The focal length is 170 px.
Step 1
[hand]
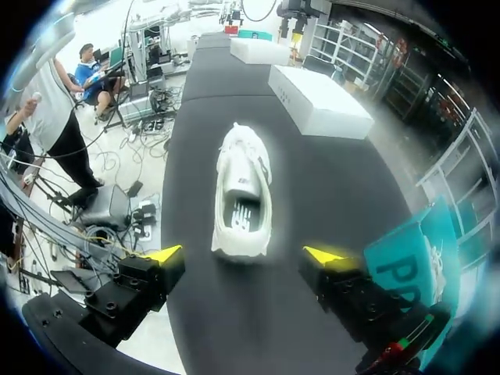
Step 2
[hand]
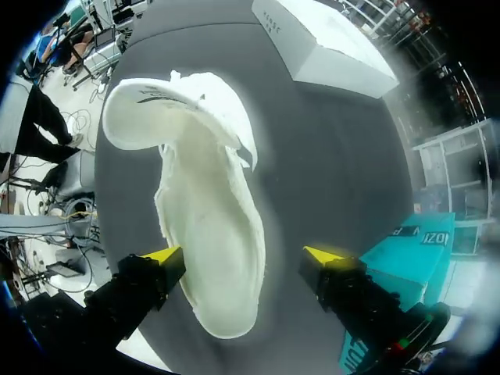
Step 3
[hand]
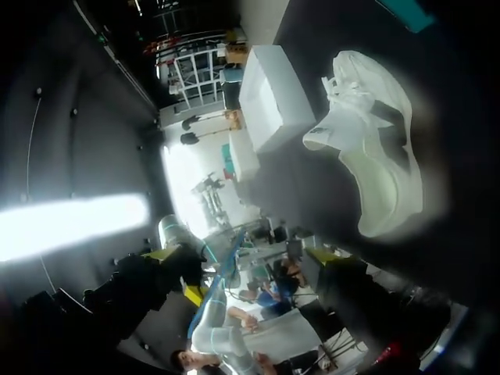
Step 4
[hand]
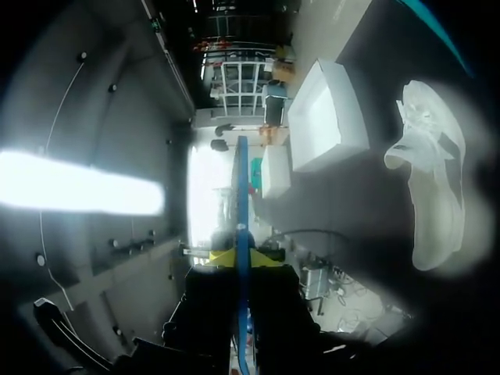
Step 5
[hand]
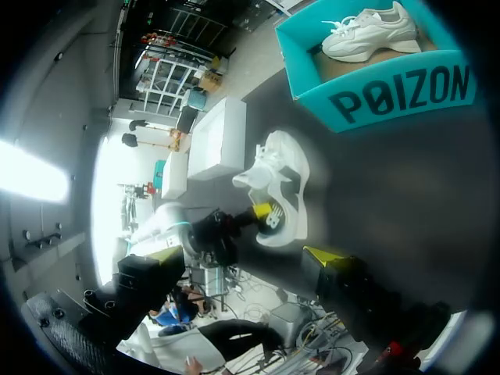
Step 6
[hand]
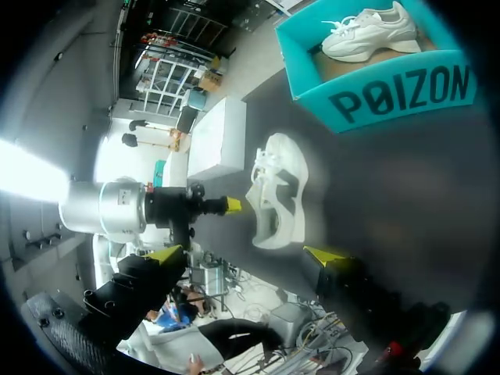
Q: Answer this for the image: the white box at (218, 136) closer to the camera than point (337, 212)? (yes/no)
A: No.
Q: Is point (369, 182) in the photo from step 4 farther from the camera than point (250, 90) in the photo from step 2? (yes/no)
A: Yes.
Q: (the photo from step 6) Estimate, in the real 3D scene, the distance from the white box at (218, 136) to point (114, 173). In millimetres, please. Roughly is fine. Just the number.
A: 4546
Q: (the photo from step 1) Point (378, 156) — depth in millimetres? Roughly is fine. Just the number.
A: 454
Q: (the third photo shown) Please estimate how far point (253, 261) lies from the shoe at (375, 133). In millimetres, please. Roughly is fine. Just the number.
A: 2154
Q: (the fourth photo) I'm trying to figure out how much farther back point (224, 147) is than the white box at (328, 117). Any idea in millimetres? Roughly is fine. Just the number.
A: 4158
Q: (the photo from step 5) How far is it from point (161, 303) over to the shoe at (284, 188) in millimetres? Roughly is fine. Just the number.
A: 330
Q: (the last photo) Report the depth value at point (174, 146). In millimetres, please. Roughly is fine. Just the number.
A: 4475
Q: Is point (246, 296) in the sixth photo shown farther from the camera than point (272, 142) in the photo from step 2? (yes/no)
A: Yes.
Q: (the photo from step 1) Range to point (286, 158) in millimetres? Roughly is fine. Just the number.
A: 390
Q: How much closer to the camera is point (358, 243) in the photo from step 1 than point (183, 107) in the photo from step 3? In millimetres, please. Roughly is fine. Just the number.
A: 4270
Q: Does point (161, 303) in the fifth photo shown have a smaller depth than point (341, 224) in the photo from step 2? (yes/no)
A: Yes.
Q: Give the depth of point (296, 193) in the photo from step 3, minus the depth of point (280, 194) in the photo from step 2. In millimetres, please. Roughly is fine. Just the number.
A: 440
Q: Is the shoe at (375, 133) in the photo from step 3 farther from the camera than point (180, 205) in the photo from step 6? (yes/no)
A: No.
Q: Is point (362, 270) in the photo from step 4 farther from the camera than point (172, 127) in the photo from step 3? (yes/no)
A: No.
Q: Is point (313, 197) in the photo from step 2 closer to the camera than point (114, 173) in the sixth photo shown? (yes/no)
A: Yes.
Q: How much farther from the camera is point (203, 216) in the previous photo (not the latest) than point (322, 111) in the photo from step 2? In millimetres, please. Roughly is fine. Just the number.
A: 617
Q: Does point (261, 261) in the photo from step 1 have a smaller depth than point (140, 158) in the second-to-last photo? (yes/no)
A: Yes.
